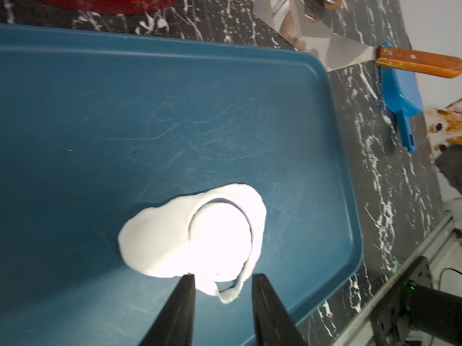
<question>Is the dough at pixel (199, 236) on the left or right of the gripper as seen in the photo?
1: right
2: left</question>
<answer>2</answer>
<question>how far ahead along the gripper direction is the dough at pixel (199, 236)
1: 2.4 inches
2: 3.6 inches</question>
<answer>1</answer>
<question>Looking at the image, is the blue tray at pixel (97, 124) situated on the gripper's left or right?
1: right
2: left</question>
<answer>2</answer>
<question>in gripper frame, up/down to the blue tray?
1: 2.1 inches up
2: 2.1 inches down</question>
<answer>1</answer>
<question>How far in the gripper's pointing direction does the blue tray lie beyond the fingertips?
1: 4.8 inches
2: 3.0 inches</question>
<answer>2</answer>
